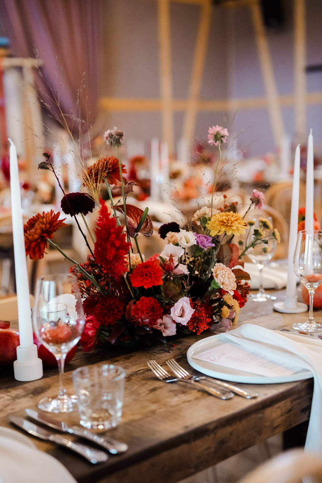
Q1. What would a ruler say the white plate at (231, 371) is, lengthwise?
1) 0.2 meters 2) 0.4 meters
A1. 1

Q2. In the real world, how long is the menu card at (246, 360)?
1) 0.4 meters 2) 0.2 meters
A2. 2

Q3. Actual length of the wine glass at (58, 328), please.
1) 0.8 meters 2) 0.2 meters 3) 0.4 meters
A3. 2

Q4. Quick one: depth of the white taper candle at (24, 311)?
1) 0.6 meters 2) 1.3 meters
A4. 2

